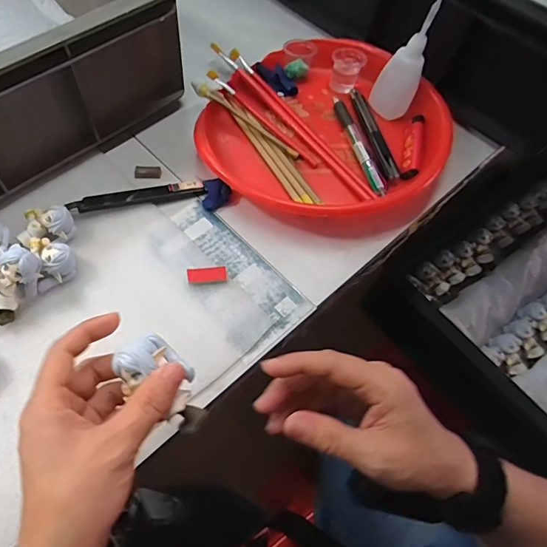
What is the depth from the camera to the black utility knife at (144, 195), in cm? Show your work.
Opposite edges: (66, 208), (205, 188)
Real size across the line of sight: about 13.6 cm
Size in pixels = sqrt((205 - 66)^2 + (208 - 188)^2) = 140 px
Focal length: about 410 px
Depth = focal length * real size / size in pixels = 410 * 13.6 / 140 = 39.8 cm
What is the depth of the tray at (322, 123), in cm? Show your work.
Opposite edges: (193, 136), (453, 136)
Real size across the line of sight: about 27.1 cm
Size in pixels = 453 - 193 = 260 px
Depth = focal length * real size / size in pixels = 410 * 27.1 / 260 = 42.7 cm
